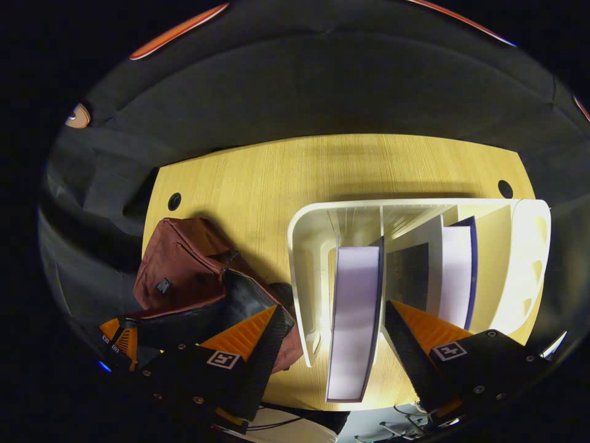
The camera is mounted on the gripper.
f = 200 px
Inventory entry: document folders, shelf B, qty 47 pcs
Camera distance of the schoolbag seen at (x=183, y=271)? I need it in metres. 0.308
camera to point (x=441, y=202) distance pls
I need it in metres. 0.141
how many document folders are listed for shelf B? The entry lists 47 pcs.
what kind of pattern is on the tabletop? Light wood grain
Report the depth value at point (x=420, y=163). I need it in metres. 0.332
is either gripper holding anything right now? The left gripper is at the open dark red bag and the right one is at the white file holder, but I can't tell if either has a firm grip.
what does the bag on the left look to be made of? Fabric
